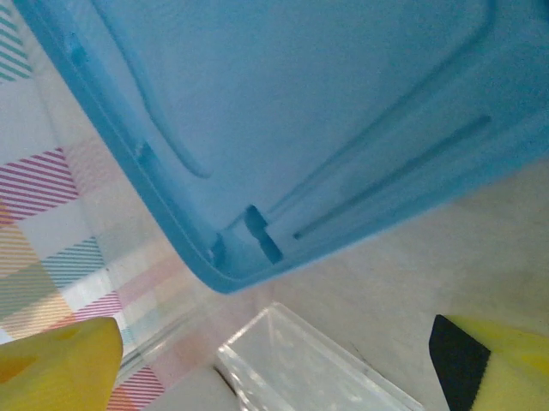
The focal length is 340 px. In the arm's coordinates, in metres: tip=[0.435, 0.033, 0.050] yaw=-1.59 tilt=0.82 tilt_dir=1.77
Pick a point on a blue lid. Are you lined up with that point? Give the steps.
Blue lid: at (277, 130)
Going straight down, the gripper lands at: (352, 267)
Error right in the image ≈ -0.029 m
Error up in the image ≈ 0.042 m
Image right, in the arm's axes = (cos(yaw), sin(yaw)) = (cos(-1.59), sin(-1.59)) = (-0.019, -1.000)
Image up, in the arm's axes = (-sin(yaw), cos(yaw)) = (1.000, -0.019)
Move = error right × image right + error up × image up = -0.029 × (-0.019, -1.000) + 0.042 × (1.000, -0.019) = (0.043, 0.028) m
Goal = tip + move = (0.435, 0.033) + (0.043, 0.028) = (0.478, 0.061) m
Distance to move = √(0.043² + 0.028²) = 0.051 m
Lined up (within 0.02 m)? 0.051 ≥ 0.02, so no
